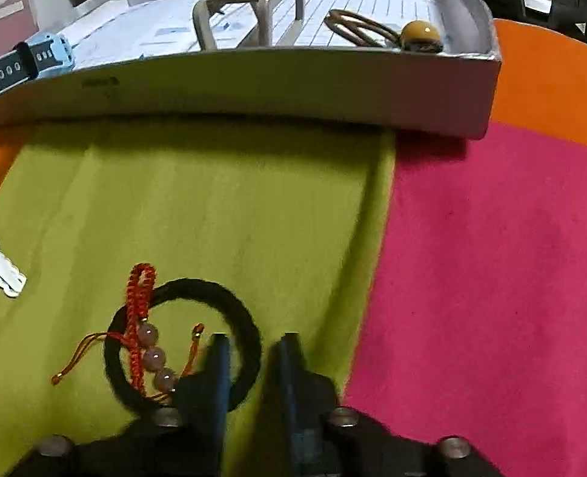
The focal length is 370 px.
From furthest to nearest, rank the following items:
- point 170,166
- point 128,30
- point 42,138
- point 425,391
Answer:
point 128,30, point 42,138, point 170,166, point 425,391

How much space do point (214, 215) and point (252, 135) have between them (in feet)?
0.127

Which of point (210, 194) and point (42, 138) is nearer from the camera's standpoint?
point (210, 194)

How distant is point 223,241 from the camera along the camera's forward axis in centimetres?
13.6

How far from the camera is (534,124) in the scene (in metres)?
0.143

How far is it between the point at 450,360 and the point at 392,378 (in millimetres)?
20

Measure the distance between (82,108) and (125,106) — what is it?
0.101 feet

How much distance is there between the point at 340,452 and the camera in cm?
7.1

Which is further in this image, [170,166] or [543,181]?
[170,166]

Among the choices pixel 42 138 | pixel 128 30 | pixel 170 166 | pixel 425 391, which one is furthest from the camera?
pixel 128 30

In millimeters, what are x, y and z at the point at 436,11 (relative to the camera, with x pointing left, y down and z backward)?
(-109, -164, -221)

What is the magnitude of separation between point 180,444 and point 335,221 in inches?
3.49

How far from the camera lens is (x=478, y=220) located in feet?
0.402

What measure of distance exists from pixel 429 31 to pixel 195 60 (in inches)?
3.91

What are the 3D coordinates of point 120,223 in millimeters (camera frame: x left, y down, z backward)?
(72, -7, -145)

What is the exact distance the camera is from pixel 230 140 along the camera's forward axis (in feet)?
0.504

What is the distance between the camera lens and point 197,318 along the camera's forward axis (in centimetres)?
12.5

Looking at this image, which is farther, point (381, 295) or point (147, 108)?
point (147, 108)

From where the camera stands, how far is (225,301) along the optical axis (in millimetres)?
125

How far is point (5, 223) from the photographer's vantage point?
15.2 cm

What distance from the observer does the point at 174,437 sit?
0.071 m

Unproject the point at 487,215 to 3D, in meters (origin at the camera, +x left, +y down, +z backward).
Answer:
(-0.071, -0.009, -0.123)

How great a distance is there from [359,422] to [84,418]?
0.325 ft
